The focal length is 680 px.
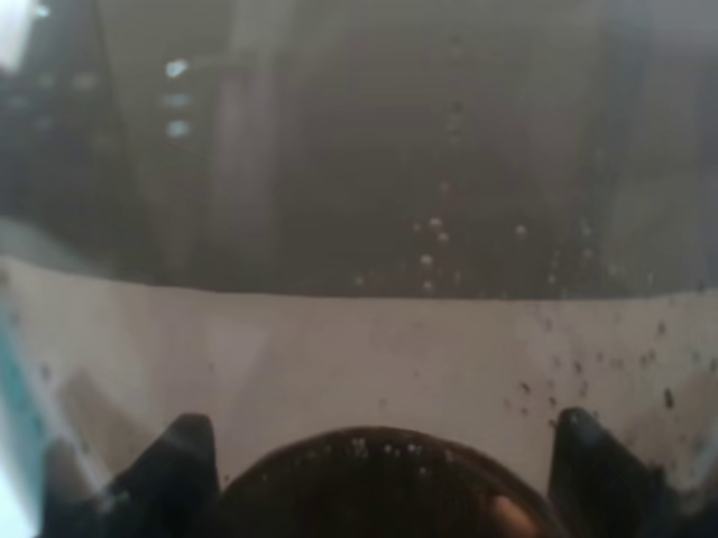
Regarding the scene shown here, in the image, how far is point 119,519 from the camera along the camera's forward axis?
94 millimetres

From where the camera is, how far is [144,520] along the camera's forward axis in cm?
10.2

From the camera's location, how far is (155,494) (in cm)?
10.6

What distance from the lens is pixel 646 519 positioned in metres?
0.094

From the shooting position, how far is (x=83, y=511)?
8.9 cm

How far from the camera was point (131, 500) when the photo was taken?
0.324 feet

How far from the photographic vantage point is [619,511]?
0.103 meters
